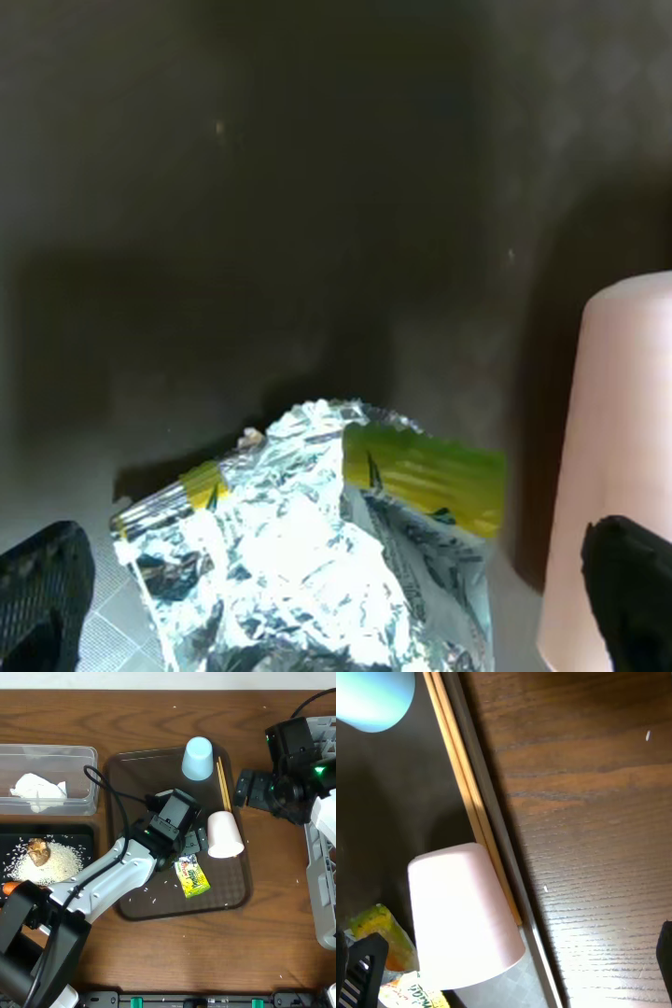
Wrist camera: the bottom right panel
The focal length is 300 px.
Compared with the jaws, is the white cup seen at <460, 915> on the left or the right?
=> left
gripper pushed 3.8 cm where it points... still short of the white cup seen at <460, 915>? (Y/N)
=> Y
